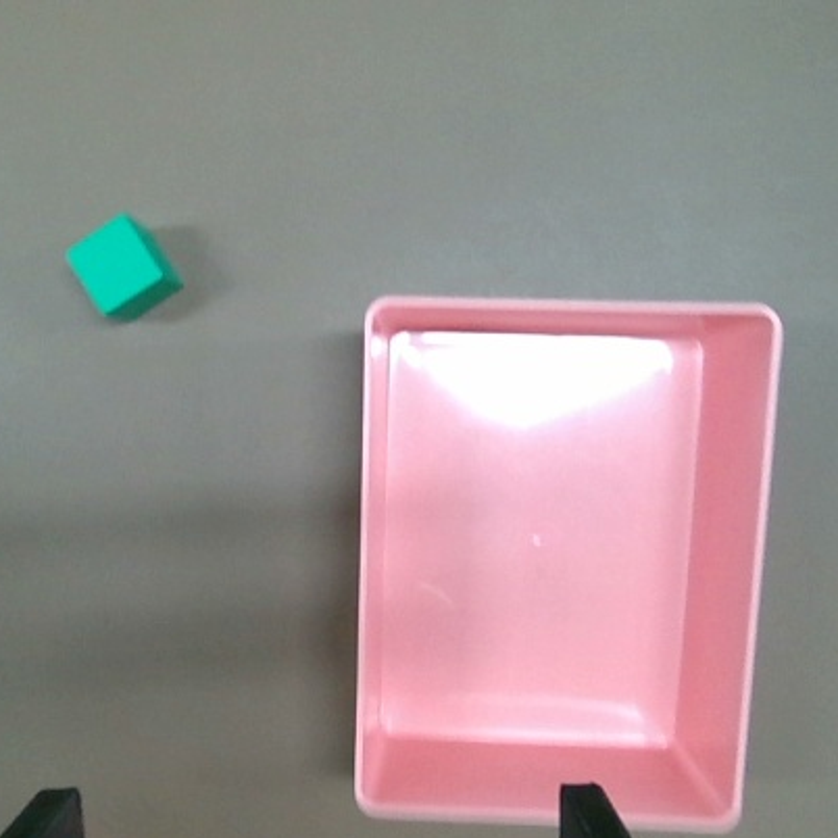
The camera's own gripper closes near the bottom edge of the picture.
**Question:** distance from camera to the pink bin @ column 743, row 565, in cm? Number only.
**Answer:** 50.1

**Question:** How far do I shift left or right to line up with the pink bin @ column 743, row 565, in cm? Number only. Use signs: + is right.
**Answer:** 24.3

